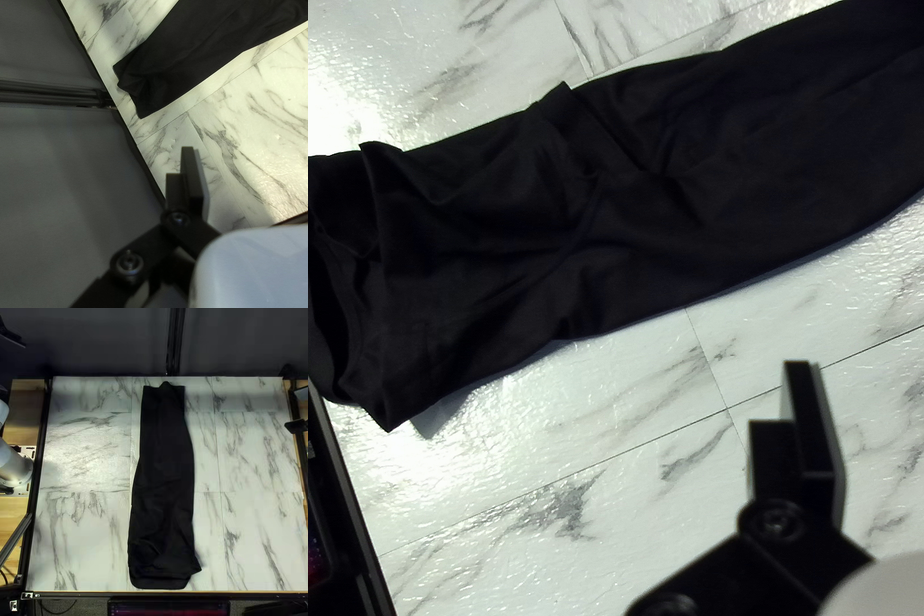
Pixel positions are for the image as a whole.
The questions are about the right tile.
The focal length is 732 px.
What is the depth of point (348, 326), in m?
0.603
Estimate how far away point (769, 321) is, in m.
0.586
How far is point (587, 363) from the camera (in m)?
0.593
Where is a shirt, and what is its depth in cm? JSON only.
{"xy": [652, 195], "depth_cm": 57.2}
